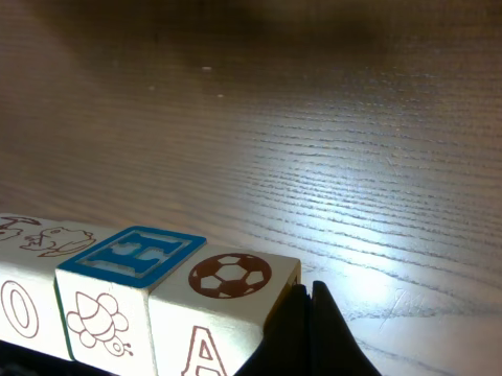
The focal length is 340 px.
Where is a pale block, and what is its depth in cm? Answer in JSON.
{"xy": [41, 241], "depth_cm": 11.4}
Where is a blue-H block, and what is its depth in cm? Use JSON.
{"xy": [131, 259], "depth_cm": 10.1}
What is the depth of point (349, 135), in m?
0.191
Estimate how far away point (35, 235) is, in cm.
11.9
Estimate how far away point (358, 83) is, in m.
0.179
